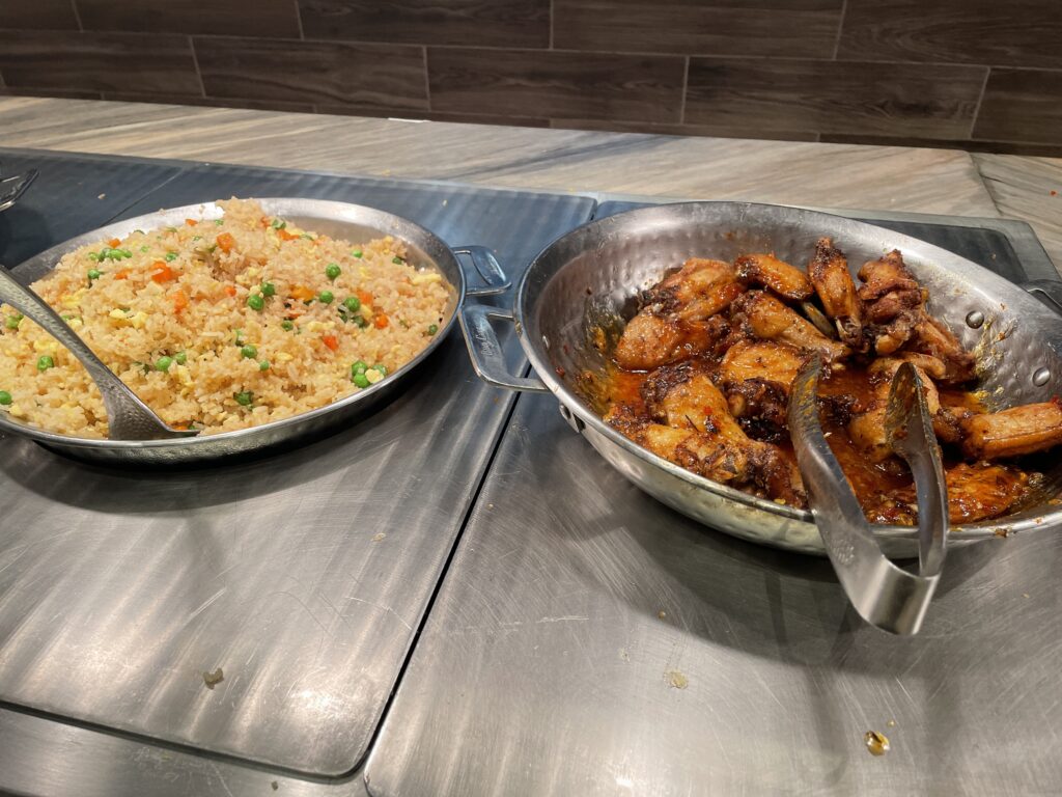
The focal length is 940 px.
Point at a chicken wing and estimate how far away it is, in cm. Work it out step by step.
Pixel: (961, 494)
Endpoints: (868, 514), (1027, 482)
Span in the image = √((1027 - 868)² + (514 - 482)²) = 162 px
Real span ≈ 10.3 cm
Distance = focal length × real span / span in the image = 940 × 10.3 / 162 = 59.8 cm
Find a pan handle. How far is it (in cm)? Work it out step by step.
Pixel: (492, 349)
Endpoints: (466, 305), (516, 389)
Span in the image = √((516 - 466)² + (389 - 305)²) = 98 px
Real span ≈ 7.0 cm
Distance = focal length × real span / span in the image = 940 × 7.0 / 98 = 67.1 cm
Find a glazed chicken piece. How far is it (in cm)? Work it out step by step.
Pixel: (717, 430)
Endpoints: (649, 379), (804, 503)
Span in the image = √((804 - 649)² + (503 - 379)²) = 198 px
Real span ≈ 13.4 cm
Distance = focal length × real span / span in the image = 940 × 13.4 / 198 = 63.6 cm
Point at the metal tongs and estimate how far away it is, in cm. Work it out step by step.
Pixel: (847, 518)
Endpoints: (815, 358), (902, 632)
Span in the image = √((902 - 815)² + (632 - 358)²) = 287 px
Real span ≈ 15.0 cm
Distance = focal length × real span / span in the image = 940 × 15.0 / 287 = 49.1 cm
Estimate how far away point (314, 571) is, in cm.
62.3
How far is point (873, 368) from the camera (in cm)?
72.9
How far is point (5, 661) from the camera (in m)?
0.575
